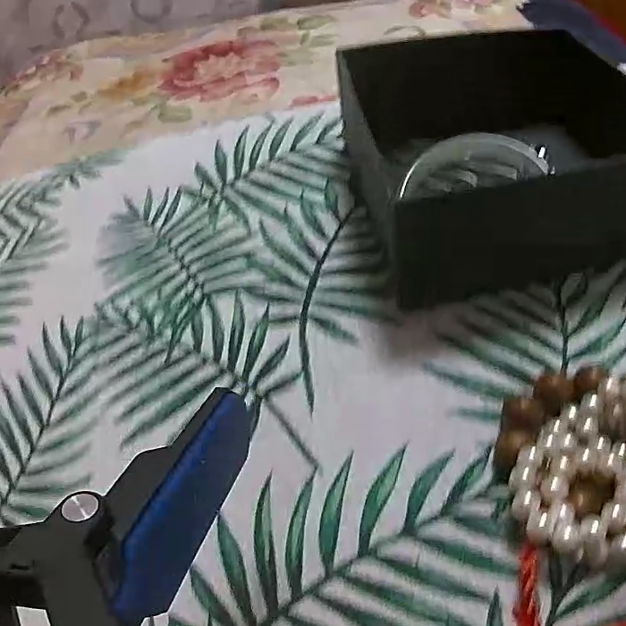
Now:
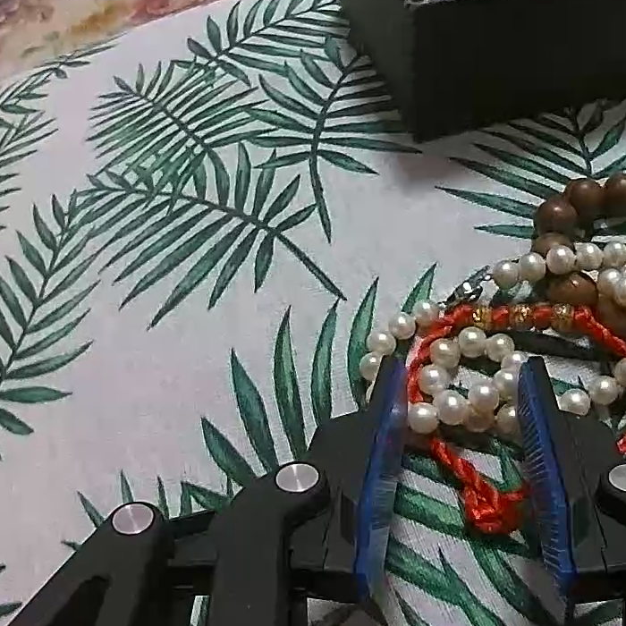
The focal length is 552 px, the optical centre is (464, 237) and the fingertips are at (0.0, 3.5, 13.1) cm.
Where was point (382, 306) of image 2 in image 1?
[354, 482]
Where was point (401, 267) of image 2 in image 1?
[374, 445]
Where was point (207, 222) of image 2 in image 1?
[201, 375]
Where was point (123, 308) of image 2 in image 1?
[122, 449]
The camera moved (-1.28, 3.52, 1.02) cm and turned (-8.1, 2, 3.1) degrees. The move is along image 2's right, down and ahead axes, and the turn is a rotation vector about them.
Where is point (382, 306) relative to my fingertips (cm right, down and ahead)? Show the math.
Same point in image 1: (354, 482)
Lens distortion: too large to triangulate
Depth by eye: about 15.3 cm
Right of the camera = (x - centre x) * depth / focal length = (382 - 464) * 15.3 / 552 = -2.3 cm
Down from the camera = (y - centre y) * depth / focal length = (306 - 237) * 15.3 / 552 = 1.9 cm
From the fingertips = (right, down, depth) - fingertips = (-2.3, 1.9, 15.3) - (0.0, 3.5, 13.1) = (-2.3, -1.6, 2.2) cm
Between the fingers? no
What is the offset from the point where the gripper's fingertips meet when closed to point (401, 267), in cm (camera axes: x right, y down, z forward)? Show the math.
Same point in image 1: (374, 445)
Lens distortion: too large to triangulate
Depth by eye: about 16.1 cm
Right of the camera = (x - centre x) * depth / focal length = (401 - 464) * 16.1 / 552 = -1.8 cm
Down from the camera = (y - centre y) * depth / focal length = (267 - 237) * 16.1 / 552 = 0.9 cm
From the fingertips = (right, down, depth) - fingertips = (-1.8, 0.9, 16.1) - (0.0, 3.5, 13.1) = (-1.8, -2.6, 3.0) cm
Between the fingers? no
